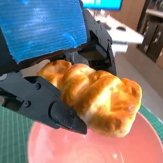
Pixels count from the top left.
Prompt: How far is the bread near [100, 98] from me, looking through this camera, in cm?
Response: 10.3

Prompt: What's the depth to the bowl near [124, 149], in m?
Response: 0.239

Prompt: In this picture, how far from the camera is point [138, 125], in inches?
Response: 9.2

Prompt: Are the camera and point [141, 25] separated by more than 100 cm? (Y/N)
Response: Y

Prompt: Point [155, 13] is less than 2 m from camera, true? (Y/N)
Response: N

